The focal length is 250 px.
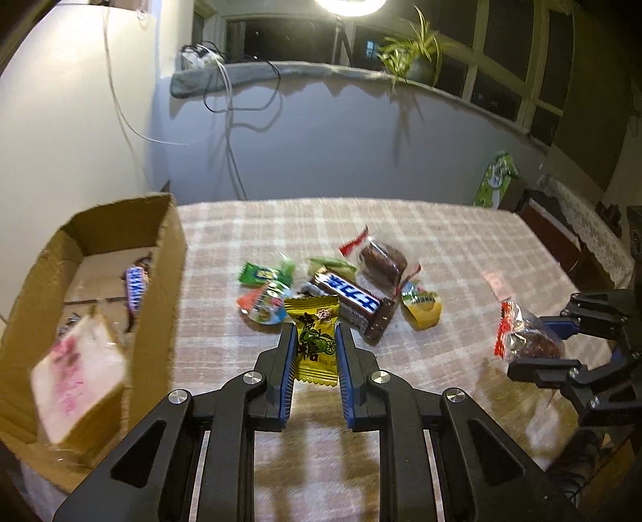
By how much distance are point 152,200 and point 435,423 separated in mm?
276

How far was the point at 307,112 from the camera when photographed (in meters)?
0.577

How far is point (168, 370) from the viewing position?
0.146 meters

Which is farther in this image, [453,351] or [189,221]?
[189,221]

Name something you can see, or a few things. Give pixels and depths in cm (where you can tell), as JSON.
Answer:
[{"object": "brown chocolate bar", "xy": [354, 302], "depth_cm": 19.4}, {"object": "pink-and-white packet", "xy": [79, 376]}, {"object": "open cardboard box", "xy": [159, 257], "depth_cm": 15.6}, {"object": "green box", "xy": [494, 181], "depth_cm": 72.2}, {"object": "yellow jelly cup", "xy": [420, 306], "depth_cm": 20.1}, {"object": "yellow candy", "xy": [314, 338], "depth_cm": 11.6}]

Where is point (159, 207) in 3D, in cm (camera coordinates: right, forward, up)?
(-16.0, 21.1, 5.8)

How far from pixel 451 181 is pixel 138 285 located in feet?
3.169

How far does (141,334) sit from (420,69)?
83.2cm

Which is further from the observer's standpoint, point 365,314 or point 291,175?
point 291,175

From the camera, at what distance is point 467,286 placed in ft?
0.807

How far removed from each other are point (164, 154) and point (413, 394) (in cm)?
77.6

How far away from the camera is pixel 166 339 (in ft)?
0.503

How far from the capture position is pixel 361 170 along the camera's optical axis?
72.4 centimetres

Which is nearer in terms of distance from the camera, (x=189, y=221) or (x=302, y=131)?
(x=189, y=221)

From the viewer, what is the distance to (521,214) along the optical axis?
696 millimetres

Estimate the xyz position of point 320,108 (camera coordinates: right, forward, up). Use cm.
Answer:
(1.2, 57.5, 42.3)

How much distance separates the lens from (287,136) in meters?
0.617

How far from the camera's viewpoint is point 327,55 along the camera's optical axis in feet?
1.929
